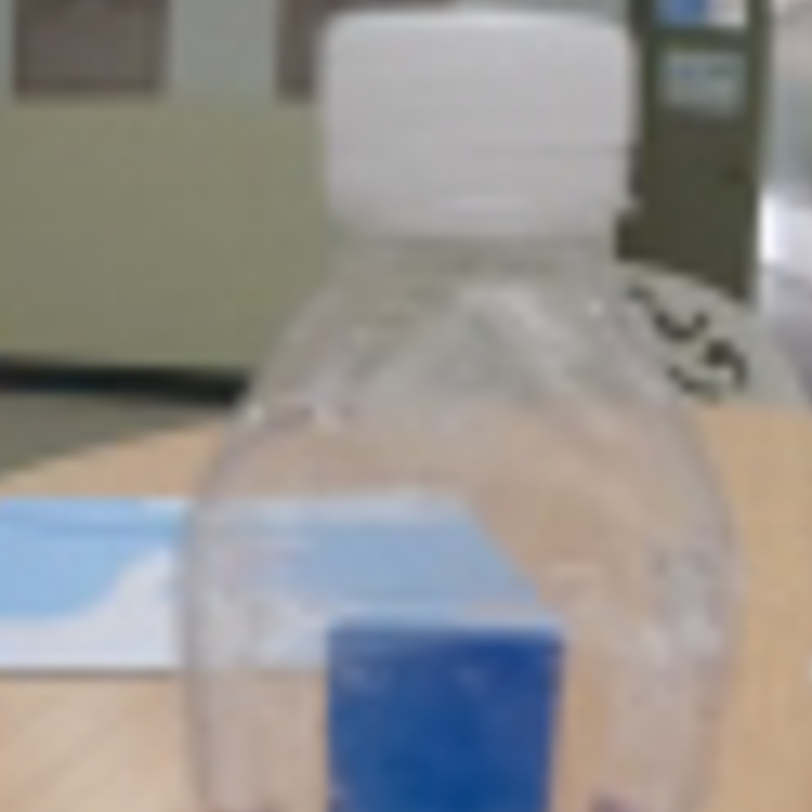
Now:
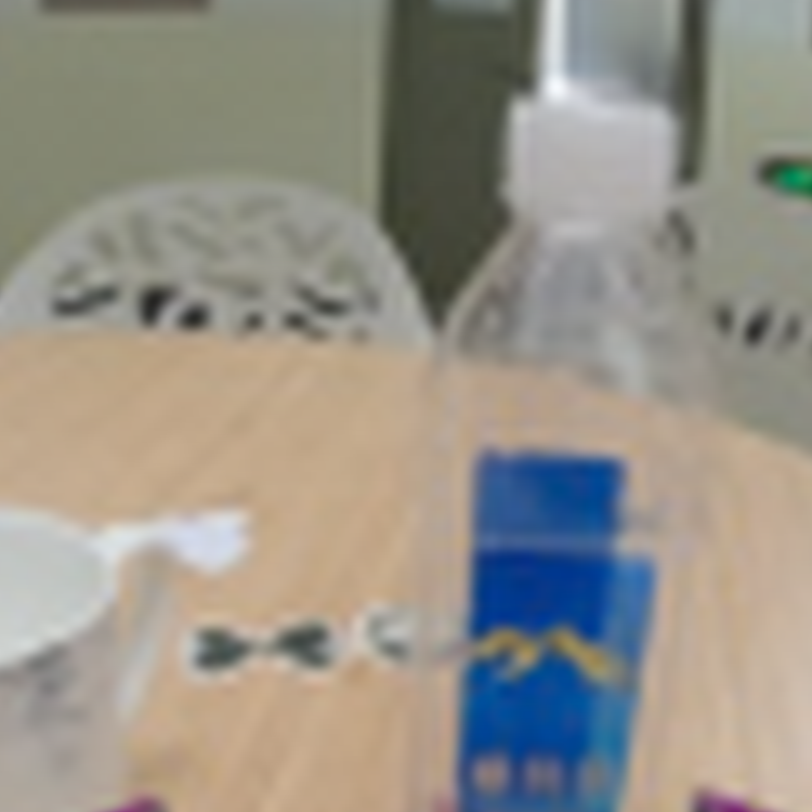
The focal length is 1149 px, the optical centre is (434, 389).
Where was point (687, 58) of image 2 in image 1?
out of view
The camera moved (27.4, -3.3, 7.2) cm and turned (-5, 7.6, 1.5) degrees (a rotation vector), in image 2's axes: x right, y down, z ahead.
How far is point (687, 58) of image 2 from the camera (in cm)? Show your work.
Same point in image 1: out of view, so can't triangulate
Estimated depth ≈ 407.5 cm
